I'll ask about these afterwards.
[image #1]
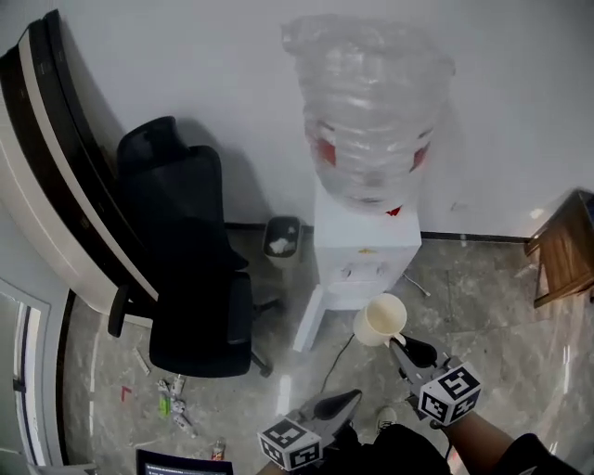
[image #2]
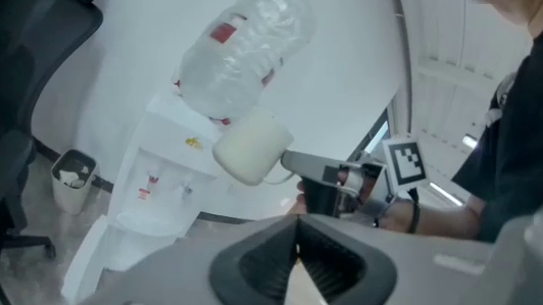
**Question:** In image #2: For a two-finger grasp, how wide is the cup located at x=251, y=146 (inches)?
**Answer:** About 3.1 in.

